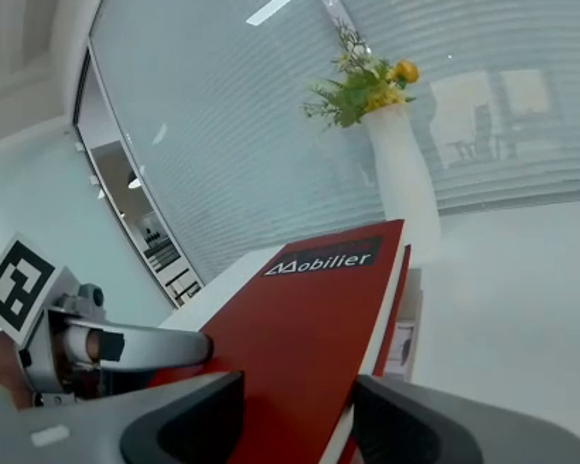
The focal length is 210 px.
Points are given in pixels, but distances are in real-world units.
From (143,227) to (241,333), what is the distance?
3.00 m

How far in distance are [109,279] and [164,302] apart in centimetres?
57.9

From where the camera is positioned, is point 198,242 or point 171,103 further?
point 198,242

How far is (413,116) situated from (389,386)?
0.49 meters

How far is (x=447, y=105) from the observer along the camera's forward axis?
34.4cm

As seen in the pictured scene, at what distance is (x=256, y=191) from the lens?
0.67m

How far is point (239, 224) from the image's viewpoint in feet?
2.55

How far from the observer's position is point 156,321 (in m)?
1.80

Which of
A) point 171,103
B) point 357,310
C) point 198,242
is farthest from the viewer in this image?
point 198,242

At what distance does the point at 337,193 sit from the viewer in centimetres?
54.0

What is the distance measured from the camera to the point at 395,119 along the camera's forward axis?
28.0 cm

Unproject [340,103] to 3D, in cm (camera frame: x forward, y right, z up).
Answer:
(29.8, 7.2, 19.2)

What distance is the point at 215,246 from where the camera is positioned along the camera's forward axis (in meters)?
0.92

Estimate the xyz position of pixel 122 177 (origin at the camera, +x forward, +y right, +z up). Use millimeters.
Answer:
(2259, -2029, 731)

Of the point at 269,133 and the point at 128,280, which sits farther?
the point at 128,280

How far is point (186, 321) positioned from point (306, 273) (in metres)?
0.44

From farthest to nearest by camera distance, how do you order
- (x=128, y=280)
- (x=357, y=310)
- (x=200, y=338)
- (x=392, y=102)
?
(x=128, y=280)
(x=392, y=102)
(x=200, y=338)
(x=357, y=310)

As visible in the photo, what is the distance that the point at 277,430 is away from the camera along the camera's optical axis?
68 millimetres

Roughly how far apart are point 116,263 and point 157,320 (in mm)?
678

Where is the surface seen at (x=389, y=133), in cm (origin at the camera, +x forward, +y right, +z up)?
(29.2, 14.4, 14.9)

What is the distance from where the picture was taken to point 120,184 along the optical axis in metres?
2.26

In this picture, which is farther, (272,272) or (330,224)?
(330,224)

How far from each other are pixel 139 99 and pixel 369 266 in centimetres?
113.4
